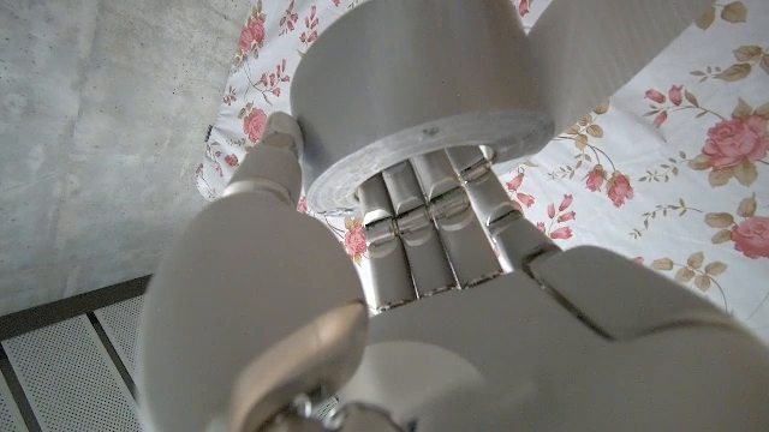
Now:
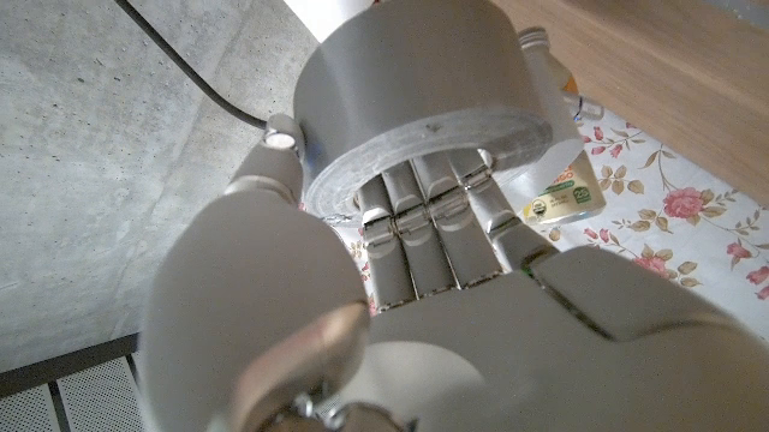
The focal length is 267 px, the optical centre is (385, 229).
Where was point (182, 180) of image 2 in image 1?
[105, 90]
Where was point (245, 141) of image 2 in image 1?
[186, 39]
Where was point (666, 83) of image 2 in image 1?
out of view
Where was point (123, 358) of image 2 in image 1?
[83, 317]
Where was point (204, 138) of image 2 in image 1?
[123, 27]
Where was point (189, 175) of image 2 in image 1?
[114, 84]
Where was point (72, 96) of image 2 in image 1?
out of view
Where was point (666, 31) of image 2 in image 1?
out of view
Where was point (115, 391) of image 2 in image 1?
[77, 352]
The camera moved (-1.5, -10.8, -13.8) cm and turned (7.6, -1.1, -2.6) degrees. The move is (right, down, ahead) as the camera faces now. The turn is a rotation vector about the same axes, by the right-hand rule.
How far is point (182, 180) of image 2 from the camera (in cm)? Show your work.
Match in image 1: (105, 90)
Lens distortion: small, but non-square pixels can throw off triangulation
Depth ≈ 82.4 cm
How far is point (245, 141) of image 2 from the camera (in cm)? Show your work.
Match in image 1: (186, 39)
Lens distortion: small, but non-square pixels can throw off triangulation
Depth ≈ 88.8 cm
